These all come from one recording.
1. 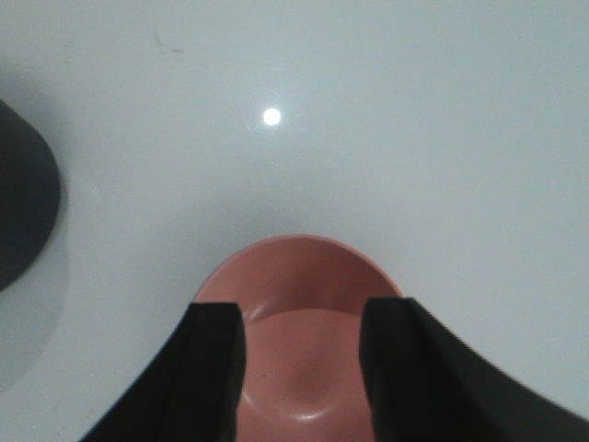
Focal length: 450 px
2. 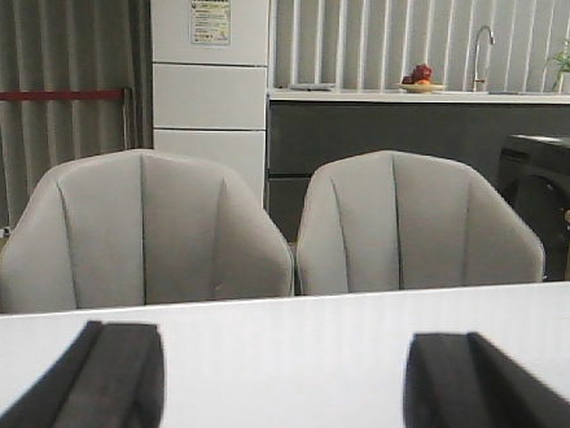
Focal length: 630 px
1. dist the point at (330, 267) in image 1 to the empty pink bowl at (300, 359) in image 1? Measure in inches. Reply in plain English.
The estimated distance from the empty pink bowl at (300, 359) in image 1 to the point at (330, 267) in image 1 is 2.5 inches.
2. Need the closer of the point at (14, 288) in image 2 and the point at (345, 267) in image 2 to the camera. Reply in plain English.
Between the point at (14, 288) in image 2 and the point at (345, 267) in image 2, the one closer to the camera is the point at (14, 288) in image 2.
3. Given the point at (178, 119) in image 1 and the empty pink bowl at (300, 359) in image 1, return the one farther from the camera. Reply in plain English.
Of the point at (178, 119) in image 1 and the empty pink bowl at (300, 359) in image 1, the one with the larger depth is the point at (178, 119) in image 1.
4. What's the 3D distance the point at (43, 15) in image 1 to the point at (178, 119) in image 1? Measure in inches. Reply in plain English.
The real-world distance between the point at (43, 15) in image 1 and the point at (178, 119) in image 1 is approximately 6.4 inches.
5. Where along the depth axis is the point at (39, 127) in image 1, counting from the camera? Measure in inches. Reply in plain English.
The camera sees the point at (39, 127) in image 1 at a depth of 14.2 inches.
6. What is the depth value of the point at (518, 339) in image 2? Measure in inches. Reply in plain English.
Measured from the camera, the point at (518, 339) in image 2 is 31.6 inches away.
